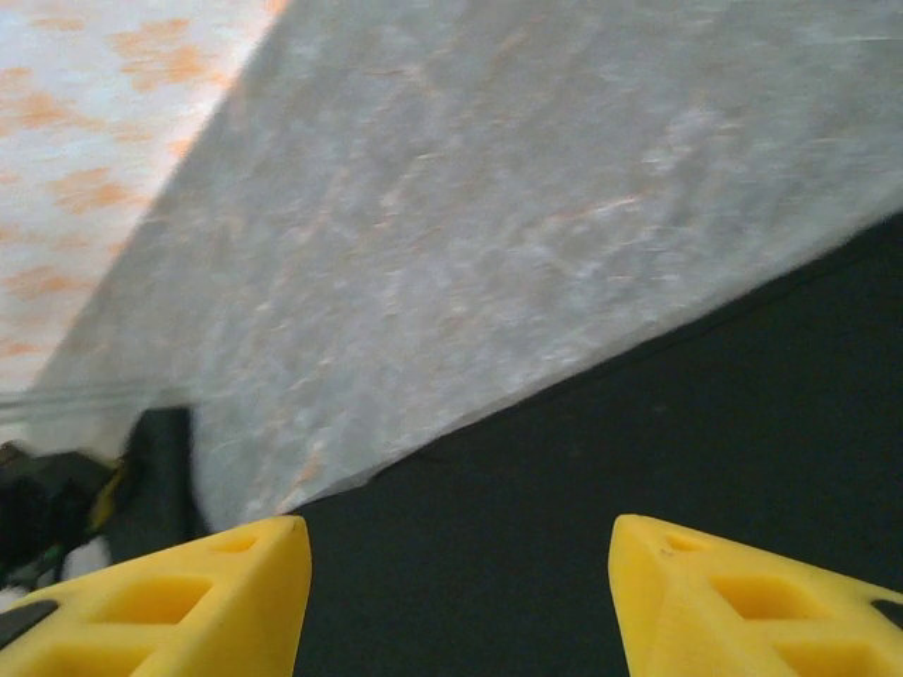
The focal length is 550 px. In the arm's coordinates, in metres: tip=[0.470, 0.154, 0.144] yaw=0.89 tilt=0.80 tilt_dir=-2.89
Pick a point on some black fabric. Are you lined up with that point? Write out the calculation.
Black fabric: pixel (748, 426)
Going straight down, the gripper lands at: (687, 434)
Gap right in the picture ~ 0.019 m
Gap up in the picture ~ 0.005 m
Picture right, in the arm's axes = (cos(yaw), sin(yaw)) = (cos(0.89), sin(0.89)) = (0.629, 0.777)
Picture up, in the arm's axes = (-sin(yaw), cos(yaw)) = (-0.777, 0.629)
Move = gap right * picture right + gap up * picture up = 0.019 * (0.629, 0.777) + 0.005 * (-0.777, 0.629) = (0.008, 0.018) m
Target = tip + move = (0.470, 0.154) + (0.008, 0.018) = (0.478, 0.172) m
Distance to move = sqrt(0.008**2 + 0.018**2) = 0.01970 m
Lined up (within 0.02 m)? 0.01970 < 0.02, so yes
